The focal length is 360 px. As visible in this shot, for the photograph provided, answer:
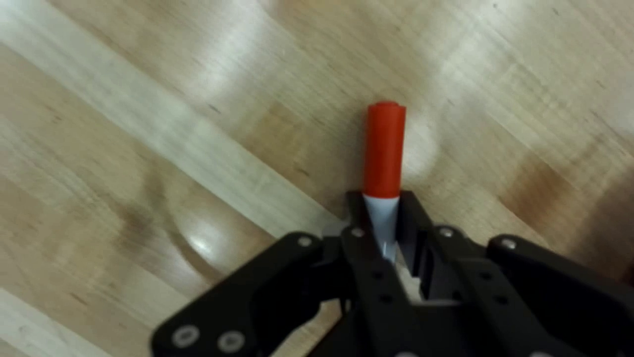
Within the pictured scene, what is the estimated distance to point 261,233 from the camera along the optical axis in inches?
7.04

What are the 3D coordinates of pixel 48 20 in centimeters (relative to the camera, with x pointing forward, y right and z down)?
(15.9, -11.8, -6.9)

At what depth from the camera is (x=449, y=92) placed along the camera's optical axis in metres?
0.163

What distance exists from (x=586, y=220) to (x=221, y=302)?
0.175 metres

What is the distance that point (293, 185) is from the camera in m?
0.173

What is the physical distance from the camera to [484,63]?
0.161 m

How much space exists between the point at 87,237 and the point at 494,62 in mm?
210

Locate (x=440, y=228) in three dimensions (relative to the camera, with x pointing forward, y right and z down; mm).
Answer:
(130, 44, 18)

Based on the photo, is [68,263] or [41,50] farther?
[68,263]

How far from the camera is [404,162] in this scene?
17.0 centimetres

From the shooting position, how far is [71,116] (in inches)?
6.63

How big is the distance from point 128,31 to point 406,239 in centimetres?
15.2

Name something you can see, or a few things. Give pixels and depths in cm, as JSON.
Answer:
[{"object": "red cap", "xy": [385, 148], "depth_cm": 15.2}]

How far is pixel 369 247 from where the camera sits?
11.8 cm

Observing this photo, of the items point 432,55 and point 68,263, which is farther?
point 68,263

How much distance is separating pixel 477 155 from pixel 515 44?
0.050m

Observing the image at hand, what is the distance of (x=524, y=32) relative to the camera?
15.8 cm
